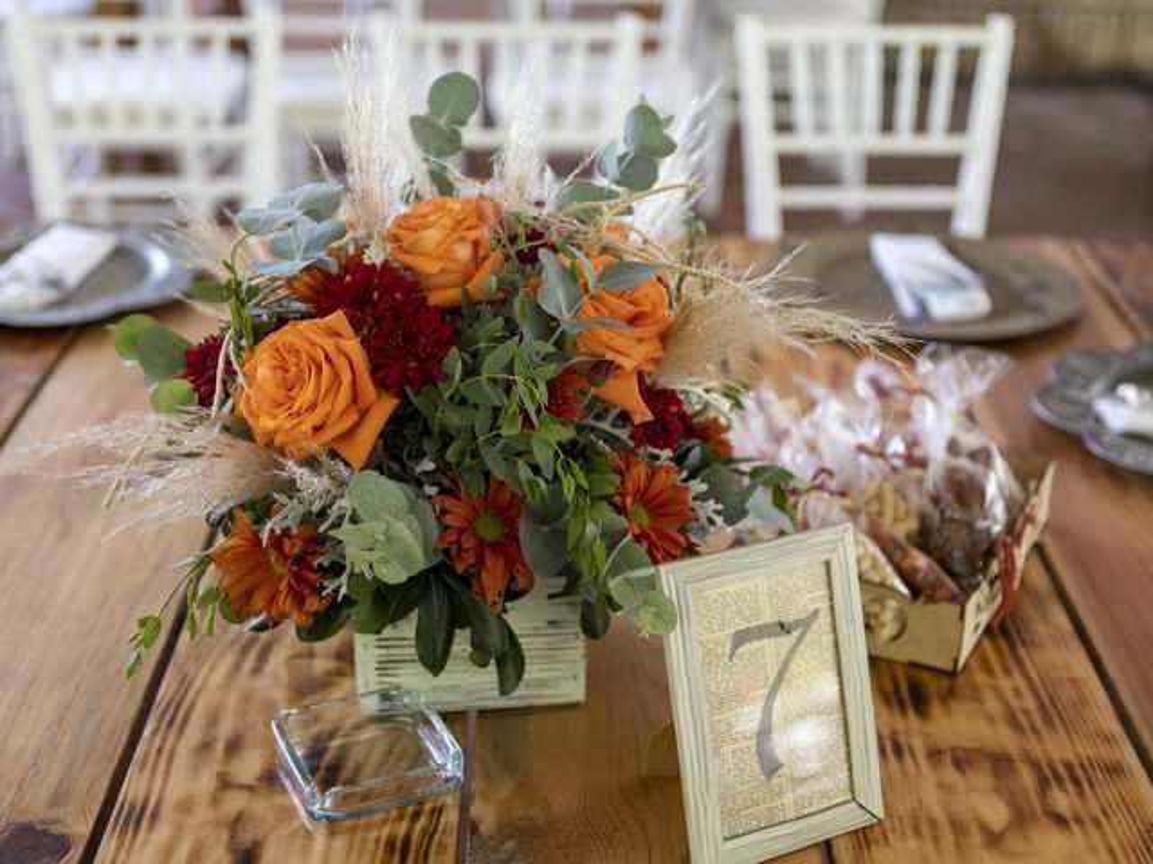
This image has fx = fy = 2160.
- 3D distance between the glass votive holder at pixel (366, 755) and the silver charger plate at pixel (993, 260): 105 centimeters.
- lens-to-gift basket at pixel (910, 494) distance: 160 centimeters.
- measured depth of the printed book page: 135 centimeters.
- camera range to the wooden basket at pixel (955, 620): 148 centimeters.
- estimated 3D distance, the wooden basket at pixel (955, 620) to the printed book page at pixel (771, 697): 20 centimeters.
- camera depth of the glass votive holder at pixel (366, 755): 142 centimeters.
